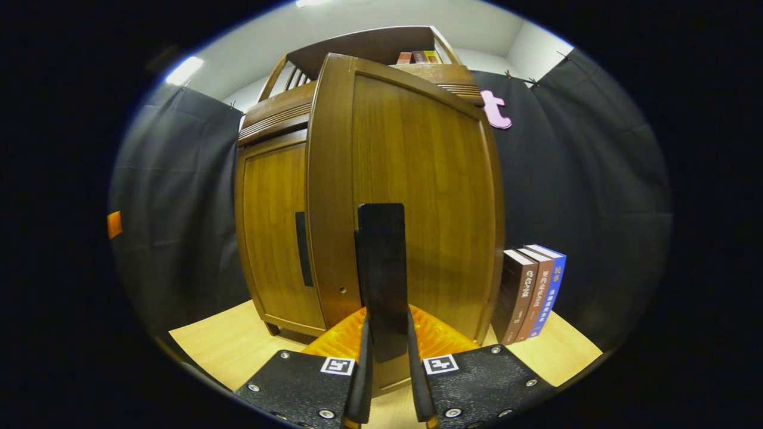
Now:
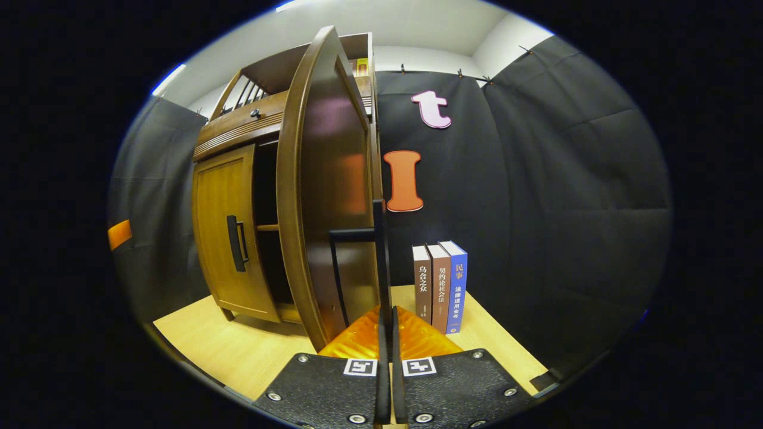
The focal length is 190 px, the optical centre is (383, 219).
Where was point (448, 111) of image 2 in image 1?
[507, 112]
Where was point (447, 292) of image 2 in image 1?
[543, 296]
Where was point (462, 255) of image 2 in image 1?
[561, 257]
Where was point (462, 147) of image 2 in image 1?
[525, 148]
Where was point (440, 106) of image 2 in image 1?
[499, 106]
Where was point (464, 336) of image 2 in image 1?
[544, 339]
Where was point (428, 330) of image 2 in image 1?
on the gripper
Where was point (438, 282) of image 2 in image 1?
[538, 286]
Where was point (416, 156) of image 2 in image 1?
hidden
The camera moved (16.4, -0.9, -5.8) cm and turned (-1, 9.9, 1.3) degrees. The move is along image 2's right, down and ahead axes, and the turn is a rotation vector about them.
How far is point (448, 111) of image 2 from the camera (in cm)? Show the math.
In image 1: (507, 112)
Lens distortion: too large to triangulate
Estimated depth ≈ 82.4 cm
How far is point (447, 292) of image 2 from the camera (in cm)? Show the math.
In image 1: (543, 296)
Lens distortion: too large to triangulate
Estimated depth ≈ 39.8 cm
